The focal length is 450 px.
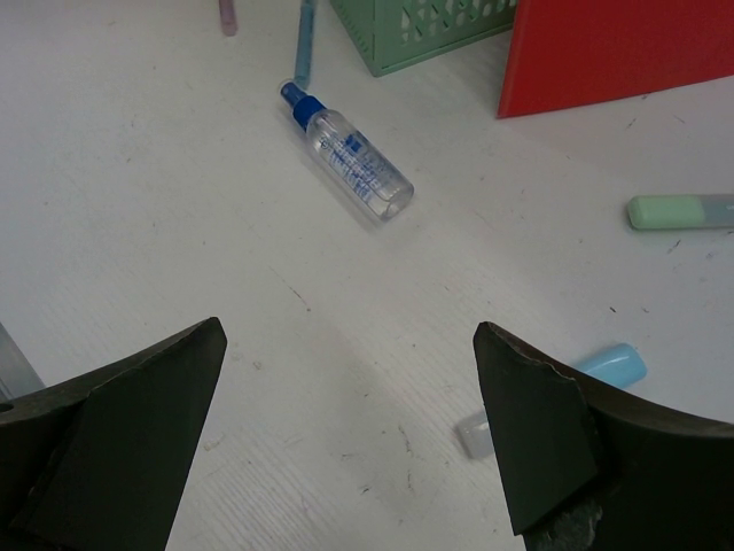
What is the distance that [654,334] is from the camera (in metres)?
0.290

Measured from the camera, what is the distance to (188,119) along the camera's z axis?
13.78 inches

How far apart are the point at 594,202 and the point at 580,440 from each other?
287 millimetres

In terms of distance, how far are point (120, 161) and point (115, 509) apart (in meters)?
0.317

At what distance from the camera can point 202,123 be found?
34.9cm

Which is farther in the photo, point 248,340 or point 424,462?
point 248,340

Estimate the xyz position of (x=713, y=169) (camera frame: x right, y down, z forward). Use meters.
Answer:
(0.258, -0.084, 0.331)

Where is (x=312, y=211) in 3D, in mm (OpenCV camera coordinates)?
(-39, -50, 322)

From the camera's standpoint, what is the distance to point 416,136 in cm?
34.3

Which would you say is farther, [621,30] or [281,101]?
[281,101]

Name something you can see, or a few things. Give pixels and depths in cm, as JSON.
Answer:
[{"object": "blue-capped marker", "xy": [602, 367], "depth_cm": 26.7}]

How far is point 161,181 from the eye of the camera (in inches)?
13.06

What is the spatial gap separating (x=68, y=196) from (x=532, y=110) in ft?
1.164

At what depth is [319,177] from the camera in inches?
13.05

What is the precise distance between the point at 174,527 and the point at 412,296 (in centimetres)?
19.7

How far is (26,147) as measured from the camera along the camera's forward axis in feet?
1.125

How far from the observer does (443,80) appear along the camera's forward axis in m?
0.360

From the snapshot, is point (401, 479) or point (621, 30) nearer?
point (401, 479)
